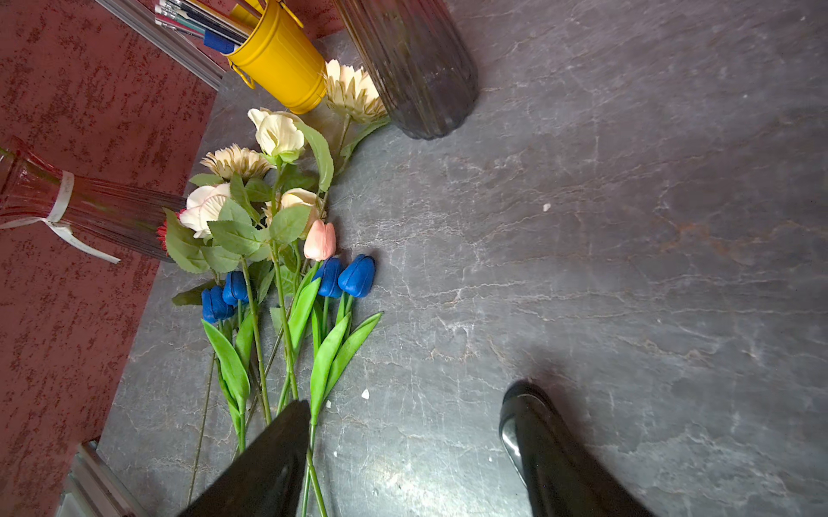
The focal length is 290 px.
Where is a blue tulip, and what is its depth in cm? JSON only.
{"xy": [358, 275], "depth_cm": 30.2}
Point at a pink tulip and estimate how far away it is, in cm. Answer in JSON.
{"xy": [320, 243], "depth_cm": 33.6}
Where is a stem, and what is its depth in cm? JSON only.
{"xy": [254, 309], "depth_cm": 36.8}
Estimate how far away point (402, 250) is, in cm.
31.6
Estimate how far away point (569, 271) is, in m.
0.238
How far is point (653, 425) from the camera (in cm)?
19.4
